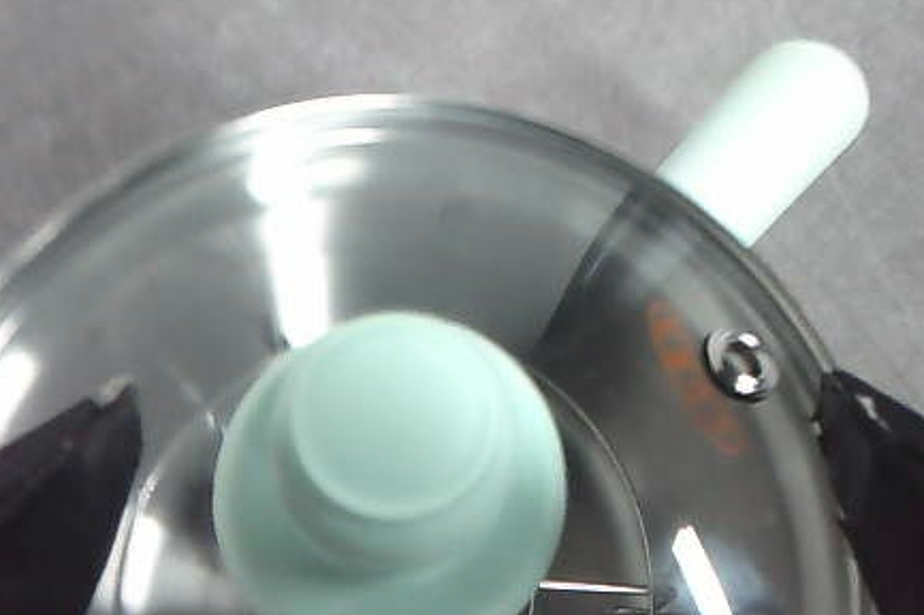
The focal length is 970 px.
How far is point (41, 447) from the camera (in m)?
0.102
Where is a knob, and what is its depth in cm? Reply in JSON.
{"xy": [391, 485], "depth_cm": 11.5}
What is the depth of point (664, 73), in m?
0.389
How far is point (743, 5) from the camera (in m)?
0.411
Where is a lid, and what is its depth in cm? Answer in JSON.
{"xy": [679, 304], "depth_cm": 18.0}
